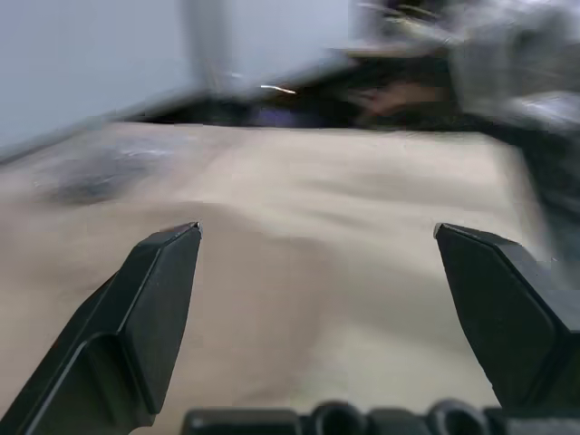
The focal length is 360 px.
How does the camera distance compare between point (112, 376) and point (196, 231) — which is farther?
point (196, 231)

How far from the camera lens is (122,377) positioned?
0.064 meters

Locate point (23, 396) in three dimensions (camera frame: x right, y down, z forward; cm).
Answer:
(-4.0, 2.6, 5.2)

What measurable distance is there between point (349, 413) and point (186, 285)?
50mm

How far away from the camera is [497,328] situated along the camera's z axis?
7.4 centimetres

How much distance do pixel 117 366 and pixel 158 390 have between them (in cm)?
1.3

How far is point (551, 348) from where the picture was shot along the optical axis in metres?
0.061

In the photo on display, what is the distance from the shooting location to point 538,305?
0.063 m

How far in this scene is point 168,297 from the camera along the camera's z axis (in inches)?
3.04

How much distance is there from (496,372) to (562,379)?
1.5cm

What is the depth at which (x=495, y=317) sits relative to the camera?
7.5 centimetres

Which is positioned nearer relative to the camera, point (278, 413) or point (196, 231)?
point (278, 413)

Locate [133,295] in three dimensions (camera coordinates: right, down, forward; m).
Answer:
(-0.028, 0.014, 0.065)

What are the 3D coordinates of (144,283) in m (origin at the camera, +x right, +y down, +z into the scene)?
(-0.028, 0.012, 0.067)

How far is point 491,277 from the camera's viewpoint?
77mm

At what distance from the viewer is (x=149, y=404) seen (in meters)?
0.069

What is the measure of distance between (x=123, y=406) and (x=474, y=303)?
0.255 ft

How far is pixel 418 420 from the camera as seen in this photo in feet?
0.197

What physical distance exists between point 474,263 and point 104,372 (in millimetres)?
81
